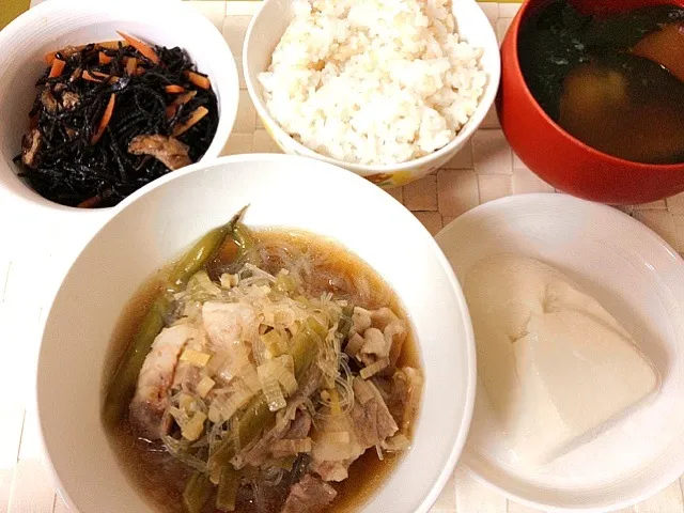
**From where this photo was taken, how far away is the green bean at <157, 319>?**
Depth: 401 millimeters.

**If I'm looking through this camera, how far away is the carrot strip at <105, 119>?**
It's roughly 433 millimeters from the lens.

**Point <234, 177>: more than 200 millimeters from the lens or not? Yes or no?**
Yes.

